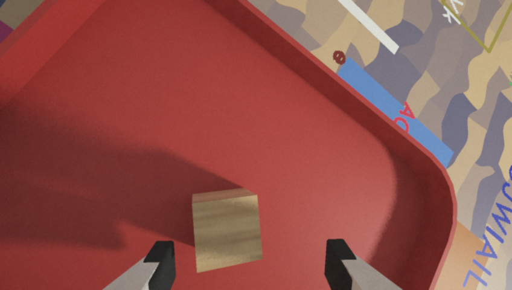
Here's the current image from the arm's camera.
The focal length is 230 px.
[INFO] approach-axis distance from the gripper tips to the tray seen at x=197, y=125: 0.035 m.
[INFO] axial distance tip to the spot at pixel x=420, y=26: 0.097 m.
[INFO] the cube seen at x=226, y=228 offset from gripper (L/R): Left by 0.011 m.
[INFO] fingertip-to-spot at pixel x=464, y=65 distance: 0.231 m.
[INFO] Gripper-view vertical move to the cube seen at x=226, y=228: Up.
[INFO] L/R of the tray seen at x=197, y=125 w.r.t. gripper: Left.
